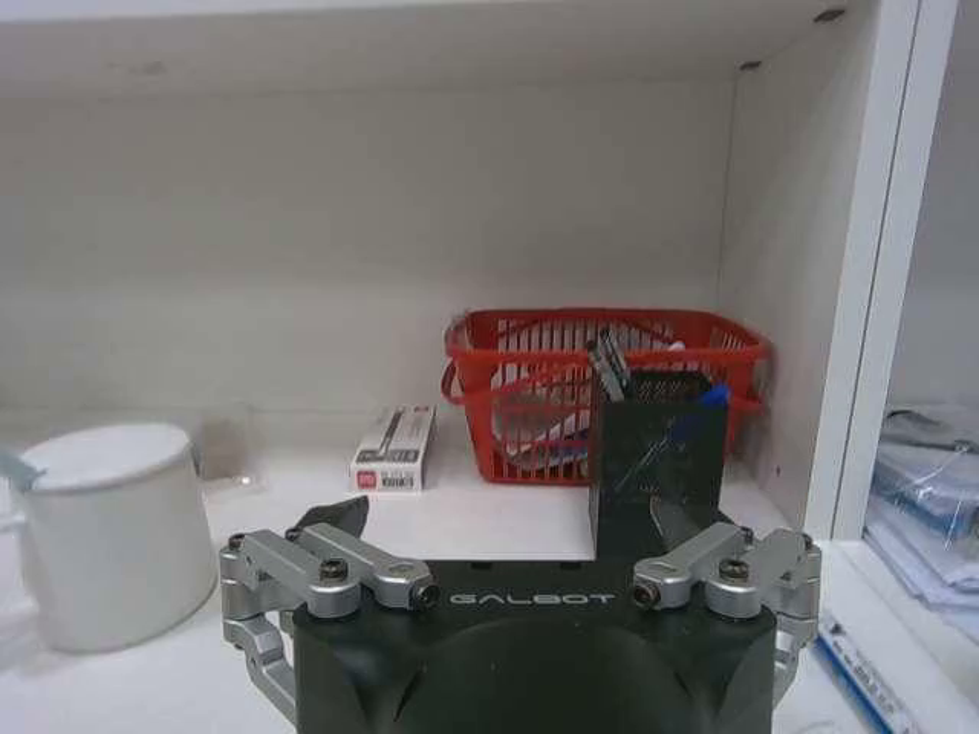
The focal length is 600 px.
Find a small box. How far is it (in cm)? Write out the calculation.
Pixel: (389, 459)
Opposite edges: (358, 448), (427, 448)
Size in pixels = 427 - 358 = 69 px
True size ~ 5.8 cm
Depth = focal length * true size / size in pixels = 600 * 5.8 / 69 = 50.4 cm
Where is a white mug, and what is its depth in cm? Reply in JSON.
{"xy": [110, 520], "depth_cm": 29.4}
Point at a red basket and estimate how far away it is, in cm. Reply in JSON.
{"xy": [517, 363], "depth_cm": 43.1}
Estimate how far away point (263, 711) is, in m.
0.269
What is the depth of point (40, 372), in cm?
67.2
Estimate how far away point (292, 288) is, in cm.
62.2
